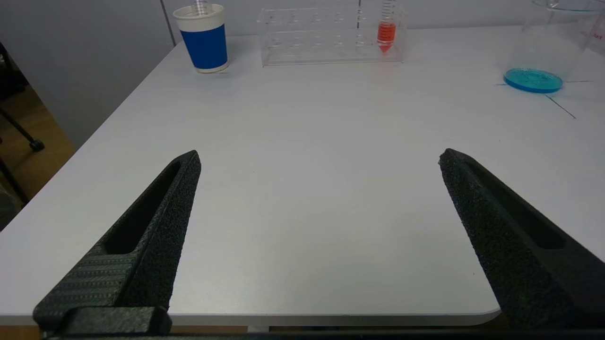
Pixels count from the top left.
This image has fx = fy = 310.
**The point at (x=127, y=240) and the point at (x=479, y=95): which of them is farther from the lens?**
the point at (x=479, y=95)

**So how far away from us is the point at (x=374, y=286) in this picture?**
22.4 centimeters

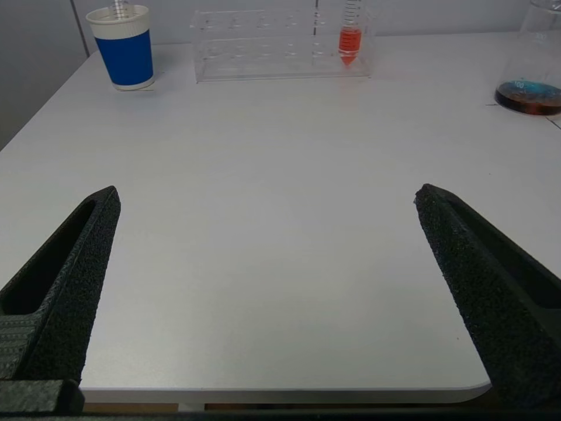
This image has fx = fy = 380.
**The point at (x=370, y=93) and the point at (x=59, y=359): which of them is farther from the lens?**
the point at (x=370, y=93)

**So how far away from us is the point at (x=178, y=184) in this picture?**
35.0 centimeters

